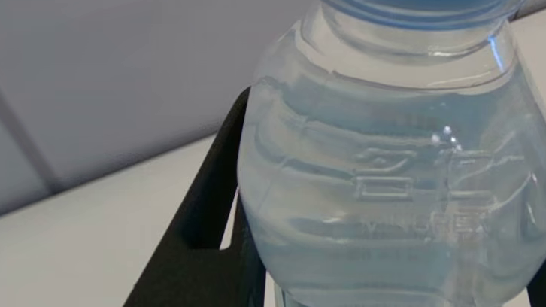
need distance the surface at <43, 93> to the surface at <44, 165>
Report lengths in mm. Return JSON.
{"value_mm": 55}
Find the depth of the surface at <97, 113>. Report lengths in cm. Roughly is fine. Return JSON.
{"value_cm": 31}
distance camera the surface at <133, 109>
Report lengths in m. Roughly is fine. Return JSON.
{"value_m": 0.32}
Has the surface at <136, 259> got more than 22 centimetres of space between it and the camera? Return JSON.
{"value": true}
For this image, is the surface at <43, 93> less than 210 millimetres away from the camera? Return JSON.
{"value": false}
